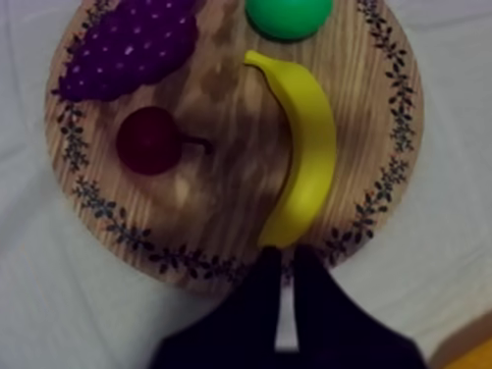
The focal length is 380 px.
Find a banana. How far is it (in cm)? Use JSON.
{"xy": [295, 86], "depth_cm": 26.3}
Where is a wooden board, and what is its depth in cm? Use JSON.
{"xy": [176, 221], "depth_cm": 26.3}
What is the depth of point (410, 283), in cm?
30.9
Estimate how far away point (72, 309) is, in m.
0.243
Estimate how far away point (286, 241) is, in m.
0.258
